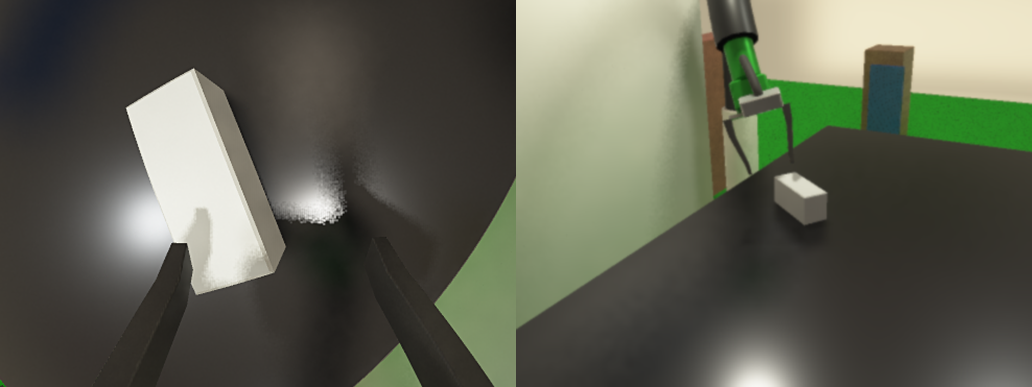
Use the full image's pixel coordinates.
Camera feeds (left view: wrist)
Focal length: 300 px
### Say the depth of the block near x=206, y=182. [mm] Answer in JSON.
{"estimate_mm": 126}

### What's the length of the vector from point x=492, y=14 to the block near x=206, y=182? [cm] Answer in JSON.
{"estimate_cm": 20.6}

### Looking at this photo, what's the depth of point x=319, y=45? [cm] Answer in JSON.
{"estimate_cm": 15.5}

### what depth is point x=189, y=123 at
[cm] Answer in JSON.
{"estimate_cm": 12.6}

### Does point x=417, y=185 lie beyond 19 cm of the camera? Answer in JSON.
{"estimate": false}

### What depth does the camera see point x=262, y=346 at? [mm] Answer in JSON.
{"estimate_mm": 178}

